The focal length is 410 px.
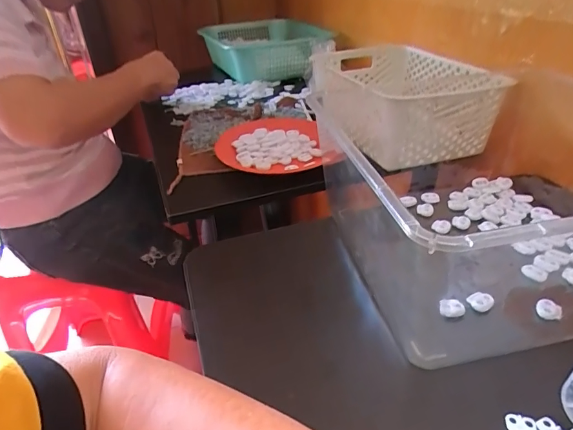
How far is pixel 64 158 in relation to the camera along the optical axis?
0.749 metres

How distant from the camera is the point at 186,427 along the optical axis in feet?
0.722

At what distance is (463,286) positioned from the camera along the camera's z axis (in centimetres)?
38.5

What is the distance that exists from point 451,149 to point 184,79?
0.667 m

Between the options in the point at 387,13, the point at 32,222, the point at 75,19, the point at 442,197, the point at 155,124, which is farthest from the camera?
the point at 387,13

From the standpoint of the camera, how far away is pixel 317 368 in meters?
0.513

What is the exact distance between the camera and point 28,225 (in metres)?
0.729

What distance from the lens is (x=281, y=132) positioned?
27.20 inches

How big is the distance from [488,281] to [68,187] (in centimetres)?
73.1

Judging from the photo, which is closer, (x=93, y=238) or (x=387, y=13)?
(x=93, y=238)

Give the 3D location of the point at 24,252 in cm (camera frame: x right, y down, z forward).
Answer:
(-49.6, 7.1, 76.7)

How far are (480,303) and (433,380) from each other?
89 millimetres

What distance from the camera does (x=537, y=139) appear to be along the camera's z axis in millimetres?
541

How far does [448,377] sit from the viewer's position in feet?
1.030

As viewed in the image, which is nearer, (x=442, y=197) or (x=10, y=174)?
(x=442, y=197)

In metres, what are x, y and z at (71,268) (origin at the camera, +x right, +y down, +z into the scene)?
(-0.416, 0.103, 0.785)

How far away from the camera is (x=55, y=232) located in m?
0.747

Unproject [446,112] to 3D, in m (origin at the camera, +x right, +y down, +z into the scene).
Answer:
(0.217, -0.140, 0.551)

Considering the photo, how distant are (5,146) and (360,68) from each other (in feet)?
2.110

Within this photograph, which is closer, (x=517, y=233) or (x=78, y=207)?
(x=517, y=233)

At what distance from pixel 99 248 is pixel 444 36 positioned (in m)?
0.884

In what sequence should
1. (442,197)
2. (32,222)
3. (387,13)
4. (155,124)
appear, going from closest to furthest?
(442,197) < (32,222) < (155,124) < (387,13)

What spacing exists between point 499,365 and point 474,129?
0.385m
